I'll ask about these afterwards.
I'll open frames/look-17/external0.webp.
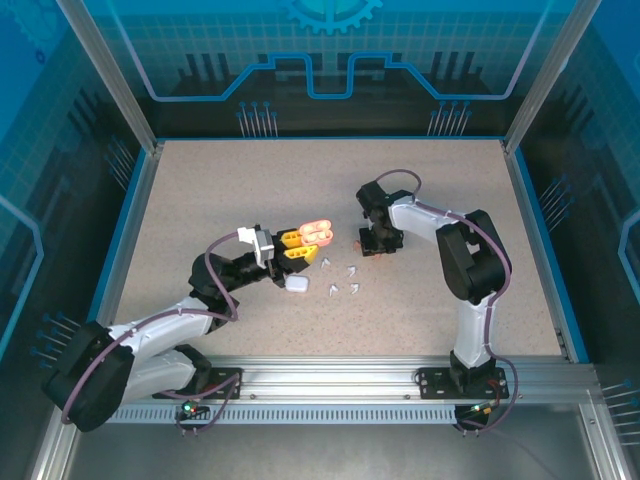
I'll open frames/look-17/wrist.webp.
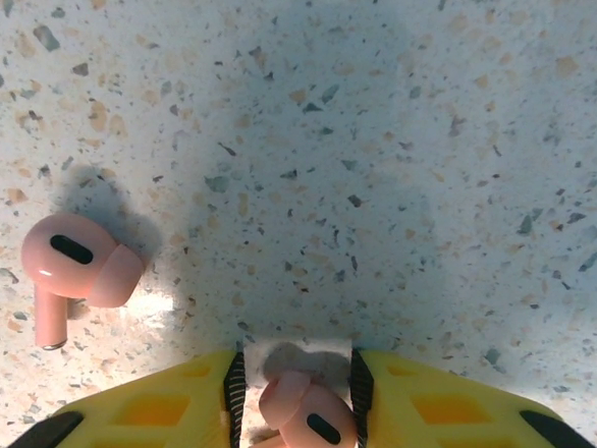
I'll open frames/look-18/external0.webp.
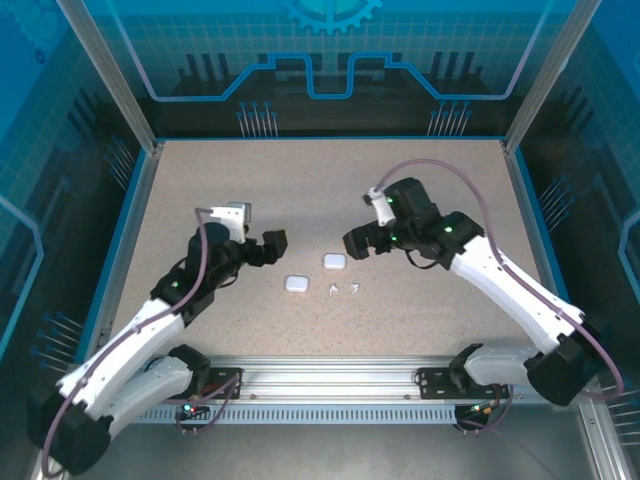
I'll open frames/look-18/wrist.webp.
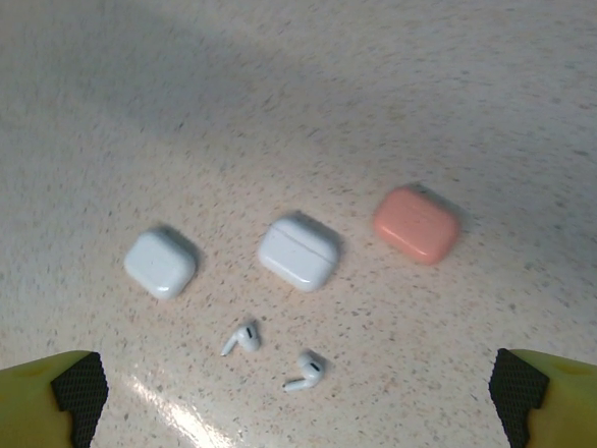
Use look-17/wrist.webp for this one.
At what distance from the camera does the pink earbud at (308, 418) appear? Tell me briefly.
Close to 8.3 cm.
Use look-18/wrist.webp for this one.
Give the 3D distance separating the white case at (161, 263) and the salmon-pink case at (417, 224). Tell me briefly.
Estimated: 20.1 cm.
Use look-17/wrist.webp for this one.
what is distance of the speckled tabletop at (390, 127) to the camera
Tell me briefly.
Maybe 7.4 cm.
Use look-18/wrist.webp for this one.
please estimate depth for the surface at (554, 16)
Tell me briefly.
Around 33.0 cm.
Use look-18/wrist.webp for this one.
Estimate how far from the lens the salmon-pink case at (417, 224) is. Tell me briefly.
28.9 cm.
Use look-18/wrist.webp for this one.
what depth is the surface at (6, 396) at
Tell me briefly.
It's about 6.7 cm away.
